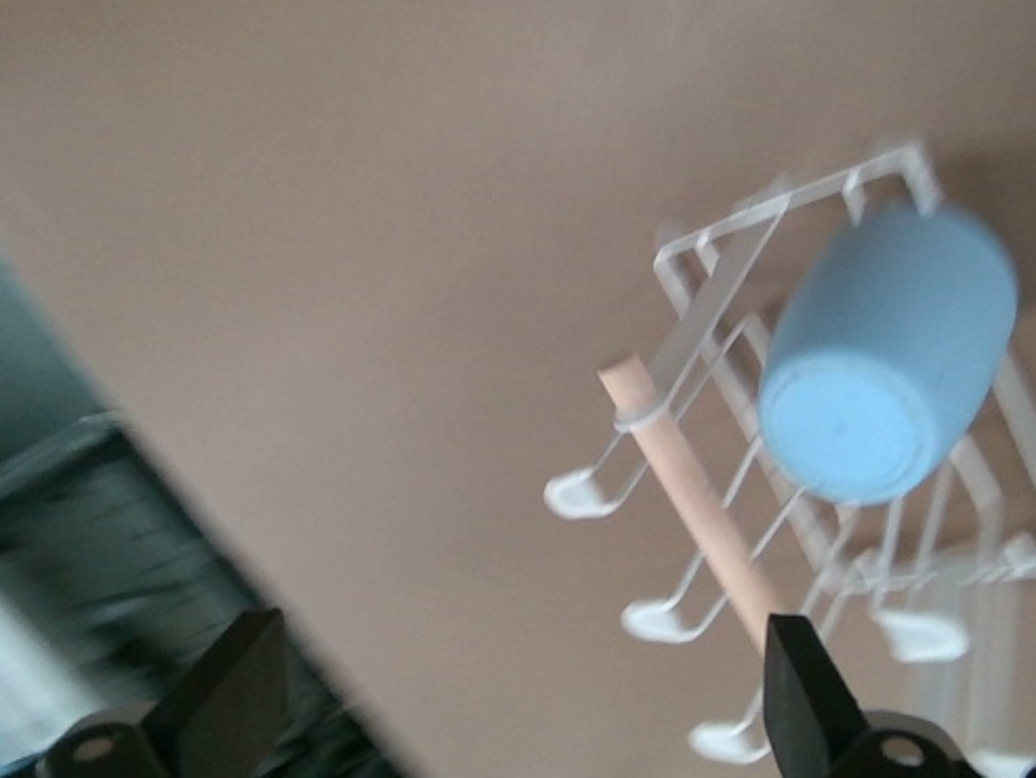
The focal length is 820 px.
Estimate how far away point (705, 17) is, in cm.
34.7
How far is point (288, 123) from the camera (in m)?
0.48
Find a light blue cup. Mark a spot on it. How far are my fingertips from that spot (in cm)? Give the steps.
Where the fingertips would meet: pixel (524, 661), depth: about 16.4 cm
Light blue cup: pixel (885, 356), depth: about 22.2 cm
Ahead = object depth - fingertip depth = 22.2 - 16.4 = 5.8 cm
Right of the fingertips: about 9.5 cm
Down from the fingertips: about -6.2 cm
Straight-line distance = sqrt(ahead^2 + right^2 + down^2) = sqrt(5.8^2 + 9.5^2 + (-6.2)^2) = 12.7 cm
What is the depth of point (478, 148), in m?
0.43
